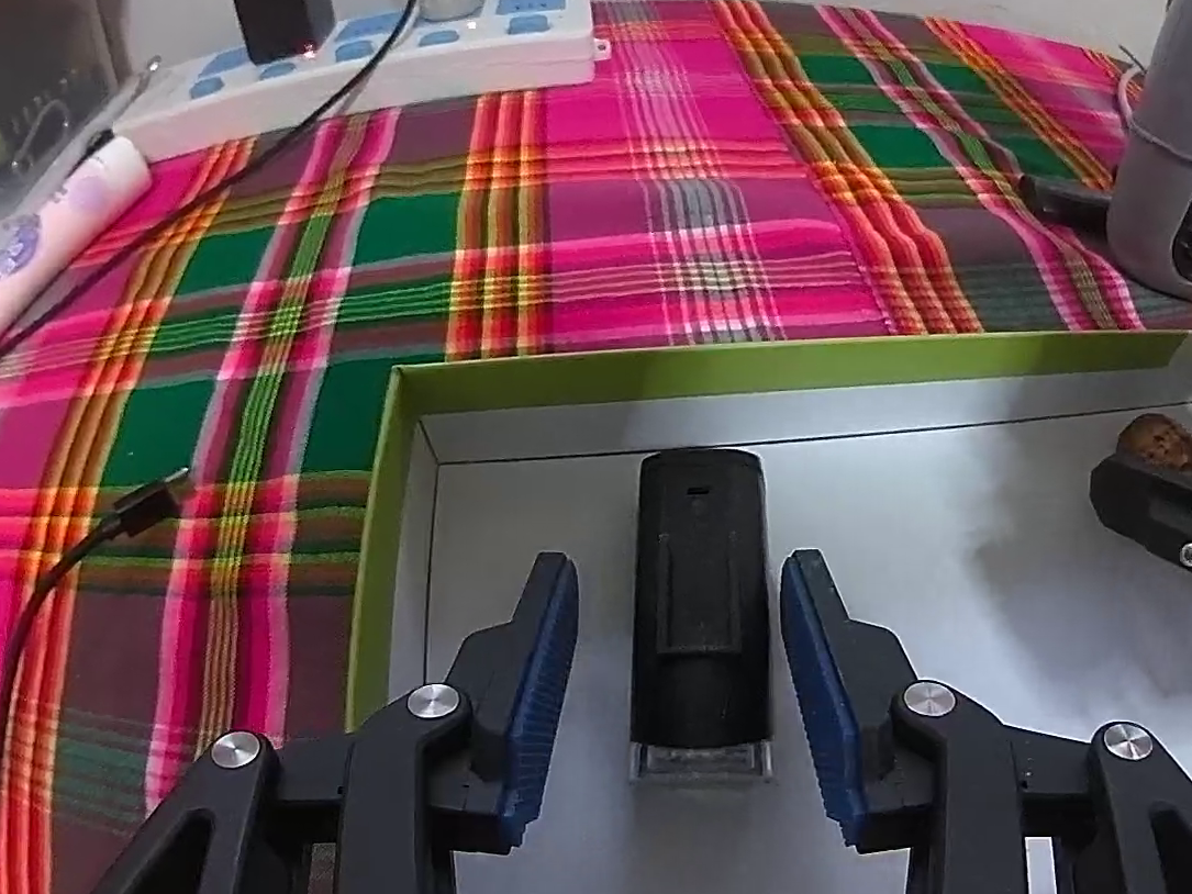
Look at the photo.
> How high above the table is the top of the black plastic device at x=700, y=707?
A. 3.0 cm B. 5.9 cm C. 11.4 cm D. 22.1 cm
A
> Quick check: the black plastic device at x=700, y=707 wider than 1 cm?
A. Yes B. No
A
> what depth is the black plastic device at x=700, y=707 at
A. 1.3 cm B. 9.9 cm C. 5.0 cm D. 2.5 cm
B
